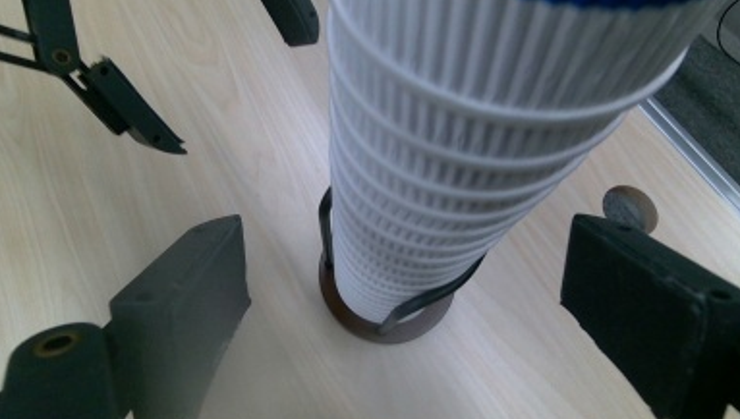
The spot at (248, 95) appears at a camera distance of 394 mm.
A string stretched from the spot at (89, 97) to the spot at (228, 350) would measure 215 mm.
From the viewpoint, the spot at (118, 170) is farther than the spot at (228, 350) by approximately 48 mm.
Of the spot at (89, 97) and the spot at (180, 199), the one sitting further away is the spot at (180, 199).
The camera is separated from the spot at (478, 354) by 320 mm.
